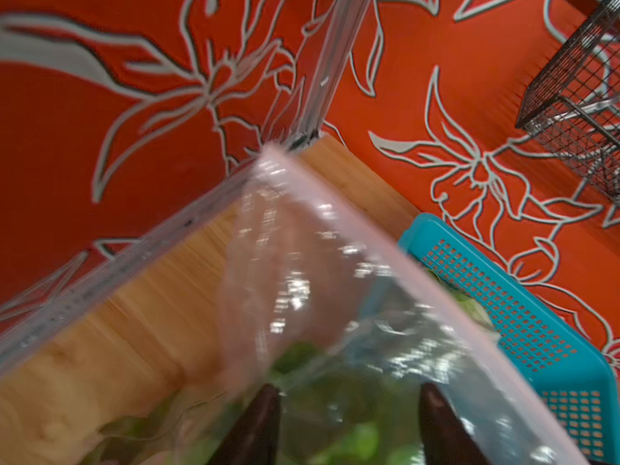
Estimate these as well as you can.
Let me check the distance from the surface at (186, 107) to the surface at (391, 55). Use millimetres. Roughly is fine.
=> 316
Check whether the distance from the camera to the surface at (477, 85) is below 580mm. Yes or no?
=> yes
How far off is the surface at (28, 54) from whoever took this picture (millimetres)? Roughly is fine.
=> 207
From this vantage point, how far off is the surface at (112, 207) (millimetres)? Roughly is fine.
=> 354
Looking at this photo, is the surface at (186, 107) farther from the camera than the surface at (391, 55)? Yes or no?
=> no
